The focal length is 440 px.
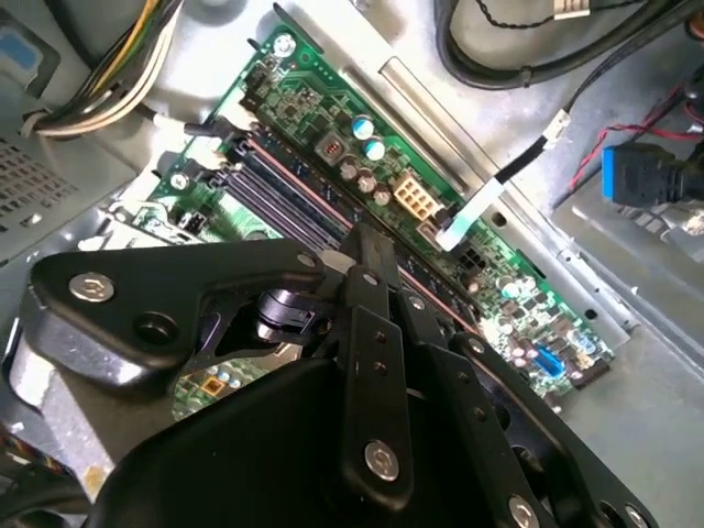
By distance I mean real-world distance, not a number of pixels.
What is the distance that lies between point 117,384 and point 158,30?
0.15m

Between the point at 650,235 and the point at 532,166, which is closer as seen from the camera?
the point at 650,235

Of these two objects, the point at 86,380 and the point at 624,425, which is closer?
the point at 86,380

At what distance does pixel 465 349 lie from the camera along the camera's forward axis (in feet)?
0.37

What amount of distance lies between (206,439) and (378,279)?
71 mm

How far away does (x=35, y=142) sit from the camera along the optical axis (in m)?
0.16

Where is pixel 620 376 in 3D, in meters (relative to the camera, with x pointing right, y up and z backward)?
(0.151, -0.064, -0.241)

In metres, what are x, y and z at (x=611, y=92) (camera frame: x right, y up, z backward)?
(0.117, 0.076, -0.193)

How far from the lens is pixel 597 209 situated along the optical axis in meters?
0.19

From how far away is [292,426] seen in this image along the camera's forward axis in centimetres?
7.1

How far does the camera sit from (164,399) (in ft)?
0.22

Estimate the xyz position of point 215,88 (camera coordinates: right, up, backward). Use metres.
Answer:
(-0.057, 0.074, -0.182)

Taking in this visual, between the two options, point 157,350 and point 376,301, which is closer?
point 157,350

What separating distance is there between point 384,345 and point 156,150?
0.15m

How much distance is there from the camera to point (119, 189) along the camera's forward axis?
7.03 inches

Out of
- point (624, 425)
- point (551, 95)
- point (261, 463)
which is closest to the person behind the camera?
point (261, 463)

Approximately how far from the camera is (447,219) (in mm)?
183

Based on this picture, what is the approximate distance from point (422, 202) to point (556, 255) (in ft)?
0.30

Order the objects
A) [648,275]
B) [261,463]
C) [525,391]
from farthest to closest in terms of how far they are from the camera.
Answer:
[648,275] → [525,391] → [261,463]

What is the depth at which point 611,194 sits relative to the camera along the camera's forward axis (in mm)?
174

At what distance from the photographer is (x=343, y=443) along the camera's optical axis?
62mm

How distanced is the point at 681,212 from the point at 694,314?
1.41 inches
